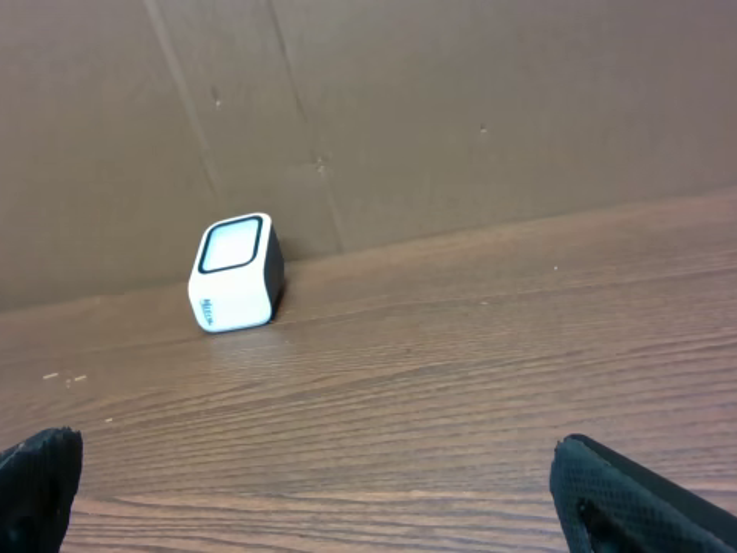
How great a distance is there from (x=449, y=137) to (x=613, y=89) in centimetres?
17.3

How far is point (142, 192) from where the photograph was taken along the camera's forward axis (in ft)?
2.23

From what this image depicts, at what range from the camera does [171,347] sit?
541mm

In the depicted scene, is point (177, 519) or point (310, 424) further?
point (310, 424)

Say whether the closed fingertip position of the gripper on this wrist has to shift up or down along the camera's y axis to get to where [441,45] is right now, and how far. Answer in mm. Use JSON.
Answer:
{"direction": "up", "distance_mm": 284}

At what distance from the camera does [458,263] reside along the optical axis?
22.18 inches

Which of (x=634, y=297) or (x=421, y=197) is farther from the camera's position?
(x=421, y=197)

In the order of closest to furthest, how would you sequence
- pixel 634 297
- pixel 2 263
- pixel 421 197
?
pixel 634 297 → pixel 421 197 → pixel 2 263

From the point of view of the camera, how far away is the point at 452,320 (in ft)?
1.52

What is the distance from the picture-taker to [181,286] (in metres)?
0.70

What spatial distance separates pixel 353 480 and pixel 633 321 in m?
0.25

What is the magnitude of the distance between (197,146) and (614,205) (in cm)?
51.6

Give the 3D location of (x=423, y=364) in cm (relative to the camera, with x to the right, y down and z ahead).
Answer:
(4.4, 7.2, 41.6)

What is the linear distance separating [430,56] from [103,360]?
0.51 m

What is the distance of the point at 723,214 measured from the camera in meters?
0.52

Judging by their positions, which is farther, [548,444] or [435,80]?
[435,80]

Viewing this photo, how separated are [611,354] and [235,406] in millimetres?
297

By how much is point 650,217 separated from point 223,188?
50.6cm

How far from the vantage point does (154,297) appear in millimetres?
692

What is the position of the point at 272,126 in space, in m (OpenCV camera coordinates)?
(-0.120, -0.187, 0.611)

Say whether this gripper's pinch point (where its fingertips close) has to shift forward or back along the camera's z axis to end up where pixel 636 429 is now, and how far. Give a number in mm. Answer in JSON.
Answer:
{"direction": "forward", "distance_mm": 221}

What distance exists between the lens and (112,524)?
0.33 meters

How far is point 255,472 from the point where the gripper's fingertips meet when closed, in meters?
0.28

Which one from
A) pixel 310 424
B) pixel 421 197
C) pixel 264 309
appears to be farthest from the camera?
pixel 421 197

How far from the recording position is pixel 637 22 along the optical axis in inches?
20.39

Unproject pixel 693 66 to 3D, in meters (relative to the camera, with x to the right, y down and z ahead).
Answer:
(0.324, -0.211, 0.532)

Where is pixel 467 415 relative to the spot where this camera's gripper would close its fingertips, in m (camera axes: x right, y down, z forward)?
(0.078, 0.062, 0.260)
